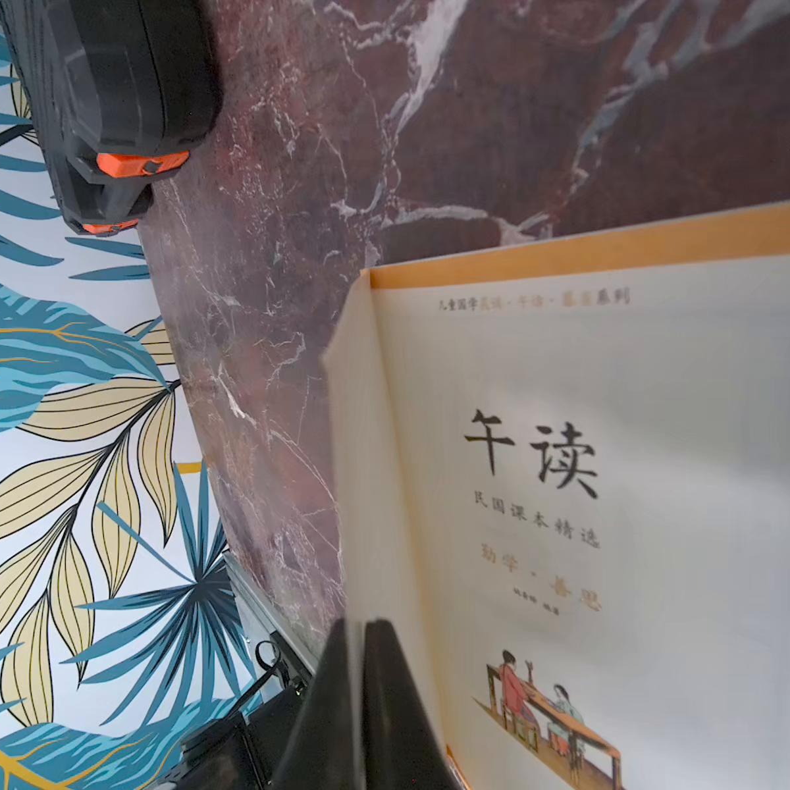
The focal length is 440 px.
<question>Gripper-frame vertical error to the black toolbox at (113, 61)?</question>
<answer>Up 126 mm.</answer>
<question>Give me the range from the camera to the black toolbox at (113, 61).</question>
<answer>224 mm.</answer>
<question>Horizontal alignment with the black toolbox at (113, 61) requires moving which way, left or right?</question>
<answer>Left.</answer>
